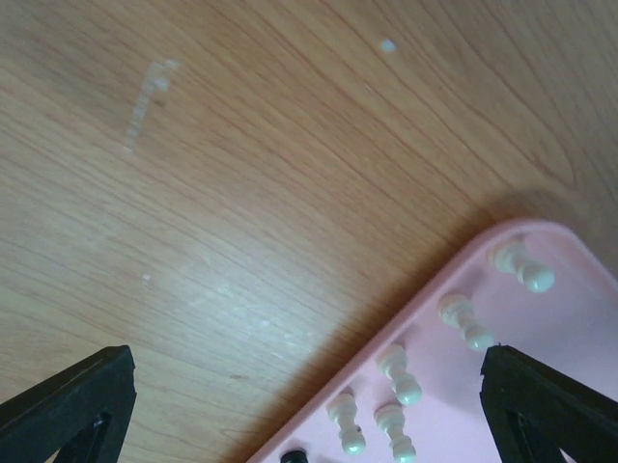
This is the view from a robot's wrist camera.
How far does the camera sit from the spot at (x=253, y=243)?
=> 15.2 cm
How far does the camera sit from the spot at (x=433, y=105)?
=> 13.9 cm
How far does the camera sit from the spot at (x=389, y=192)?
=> 15.2 cm
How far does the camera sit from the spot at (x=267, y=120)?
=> 13.2 cm
